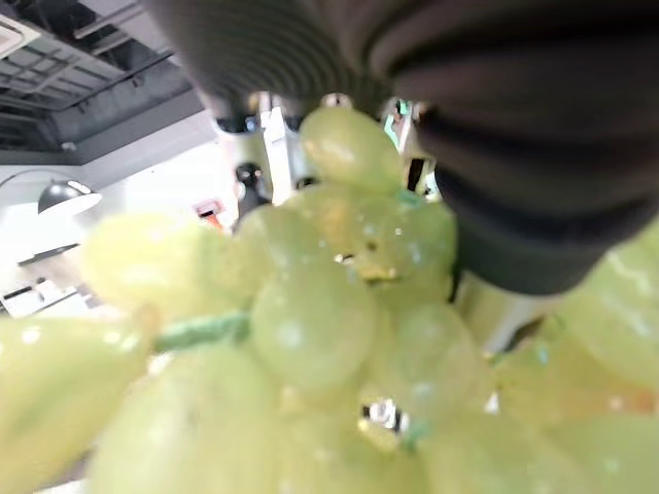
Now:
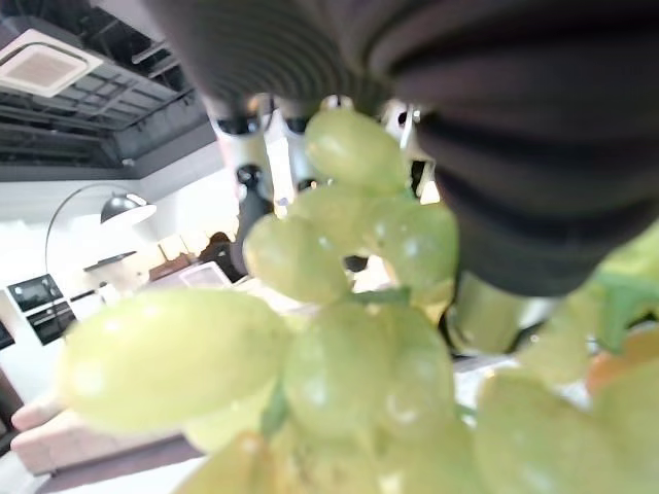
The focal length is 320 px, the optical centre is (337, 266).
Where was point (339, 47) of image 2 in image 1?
on the gripper
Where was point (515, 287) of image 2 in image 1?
on the gripper
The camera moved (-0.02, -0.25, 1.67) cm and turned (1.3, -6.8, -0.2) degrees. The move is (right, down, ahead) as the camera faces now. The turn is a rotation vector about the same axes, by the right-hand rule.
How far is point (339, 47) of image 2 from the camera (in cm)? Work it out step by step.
In image 1: it moves with the camera, so can't triangulate
Depth by eye: about 7.1 cm
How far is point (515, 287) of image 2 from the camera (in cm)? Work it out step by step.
In image 1: it moves with the camera, so can't triangulate
Depth by eye: about 6.1 cm
